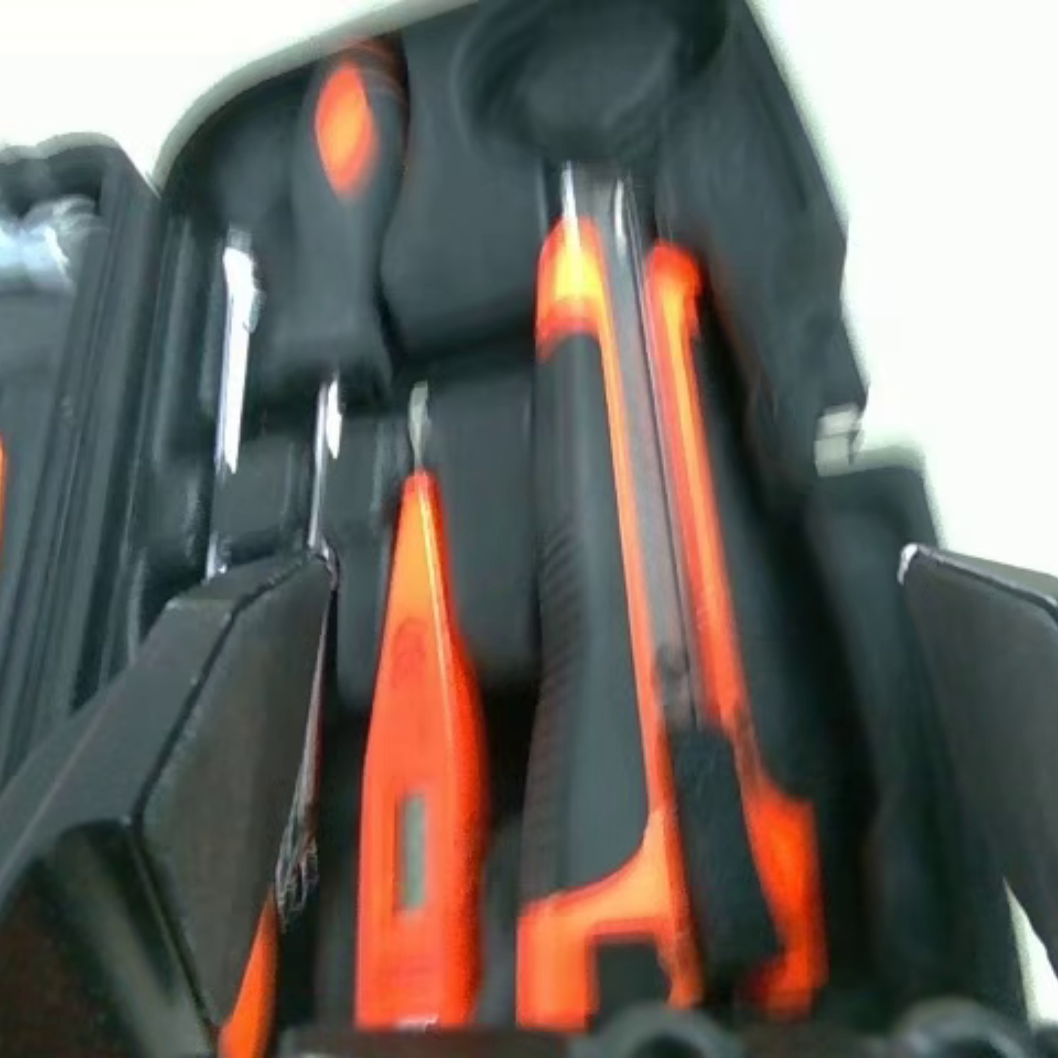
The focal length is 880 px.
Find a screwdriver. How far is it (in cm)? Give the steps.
Pixel: (424, 770)
Edge pixels: (372, 704), (478, 708)
Size in the image = √((478 - 372)² + (708 - 704)²) = 106 px
True size ≈ 1.6 cm
Distance from the camera = focal length · true size / size in the image = 880 · 1.6 / 106 = 13.3 cm
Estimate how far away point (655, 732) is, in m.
0.11
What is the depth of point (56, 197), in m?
0.21
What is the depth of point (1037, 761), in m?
0.08
